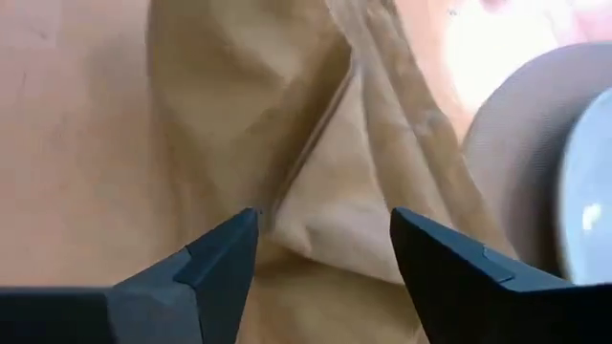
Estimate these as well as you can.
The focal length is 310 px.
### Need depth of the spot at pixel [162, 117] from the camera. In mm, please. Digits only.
159

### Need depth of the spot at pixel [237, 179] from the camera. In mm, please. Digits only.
150

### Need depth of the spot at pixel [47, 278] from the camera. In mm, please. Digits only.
132

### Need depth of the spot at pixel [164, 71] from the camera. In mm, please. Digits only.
155

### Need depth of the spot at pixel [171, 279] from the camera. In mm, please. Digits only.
61

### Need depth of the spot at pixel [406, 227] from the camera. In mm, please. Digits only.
93

